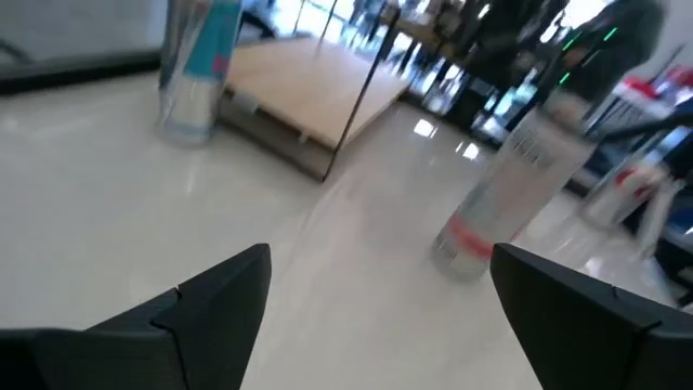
Q: The thin black post near [348, 126] closer than 0.1 m to the fingertips?
A: No.
